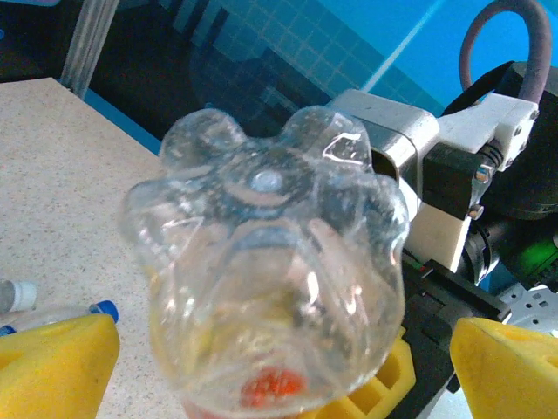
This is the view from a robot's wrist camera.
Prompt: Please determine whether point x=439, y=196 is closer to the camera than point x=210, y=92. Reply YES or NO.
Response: YES

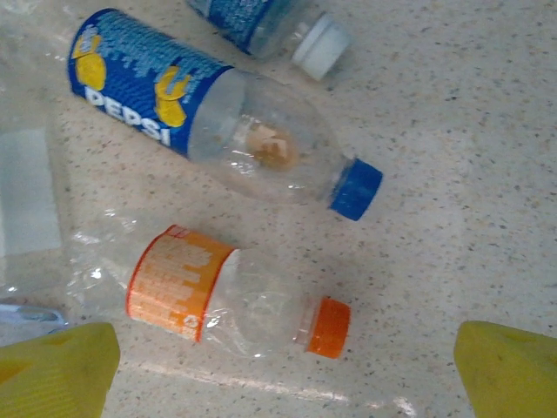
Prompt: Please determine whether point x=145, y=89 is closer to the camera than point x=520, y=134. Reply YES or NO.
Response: YES

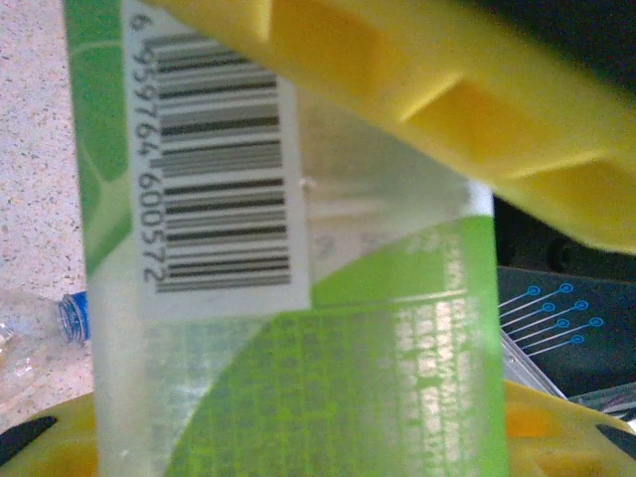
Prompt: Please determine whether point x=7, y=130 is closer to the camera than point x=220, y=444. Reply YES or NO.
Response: NO

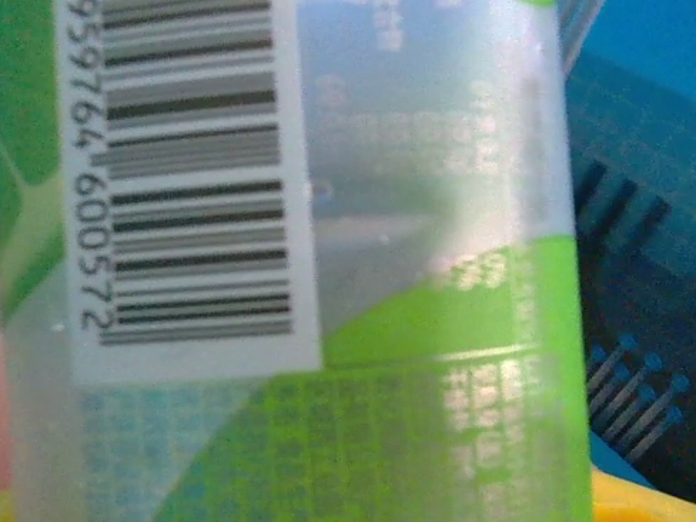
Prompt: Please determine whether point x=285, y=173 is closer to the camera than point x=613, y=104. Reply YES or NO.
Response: YES

